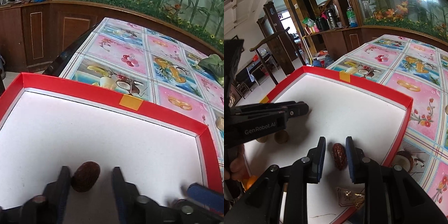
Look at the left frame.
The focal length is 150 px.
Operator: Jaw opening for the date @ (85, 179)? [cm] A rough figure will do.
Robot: My estimate is 2 cm.
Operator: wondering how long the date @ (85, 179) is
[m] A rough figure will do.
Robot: Looks like 0.03 m.
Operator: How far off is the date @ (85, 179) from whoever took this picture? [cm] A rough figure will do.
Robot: Roughly 11 cm.
